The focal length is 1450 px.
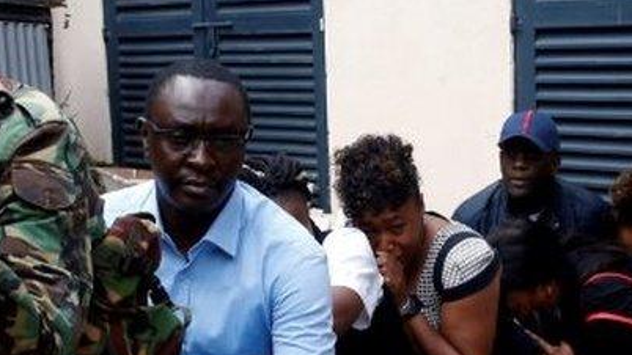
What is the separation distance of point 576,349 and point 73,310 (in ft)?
5.83

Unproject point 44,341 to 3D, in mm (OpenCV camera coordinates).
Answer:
(-445, 270, 2375)

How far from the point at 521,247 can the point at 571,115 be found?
1.95m

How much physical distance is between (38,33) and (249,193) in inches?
201

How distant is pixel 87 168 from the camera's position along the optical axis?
2675 mm

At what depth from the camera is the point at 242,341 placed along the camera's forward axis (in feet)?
10.0

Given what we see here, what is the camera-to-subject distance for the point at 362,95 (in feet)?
21.4

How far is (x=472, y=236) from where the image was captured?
12.3 ft

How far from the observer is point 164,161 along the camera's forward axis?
3.13 meters

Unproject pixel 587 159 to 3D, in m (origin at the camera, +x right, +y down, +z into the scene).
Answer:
(1.06, -0.07, 5.66)

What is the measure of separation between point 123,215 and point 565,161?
124 inches

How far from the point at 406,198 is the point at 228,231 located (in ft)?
2.38

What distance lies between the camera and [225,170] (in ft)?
10.2

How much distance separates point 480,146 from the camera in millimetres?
5992

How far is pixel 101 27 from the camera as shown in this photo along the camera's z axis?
808 centimetres

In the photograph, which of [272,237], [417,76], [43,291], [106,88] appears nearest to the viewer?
[43,291]

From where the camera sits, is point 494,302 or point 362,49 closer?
point 494,302

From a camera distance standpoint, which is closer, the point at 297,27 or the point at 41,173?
the point at 41,173

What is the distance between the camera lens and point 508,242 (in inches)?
151

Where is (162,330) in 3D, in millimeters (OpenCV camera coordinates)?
(-298, 298, 2811)

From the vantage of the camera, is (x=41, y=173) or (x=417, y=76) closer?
(x=41, y=173)

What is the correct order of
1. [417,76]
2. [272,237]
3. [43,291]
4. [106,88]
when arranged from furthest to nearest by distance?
[106,88] > [417,76] > [272,237] > [43,291]

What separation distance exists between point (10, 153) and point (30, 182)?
0.26 feet
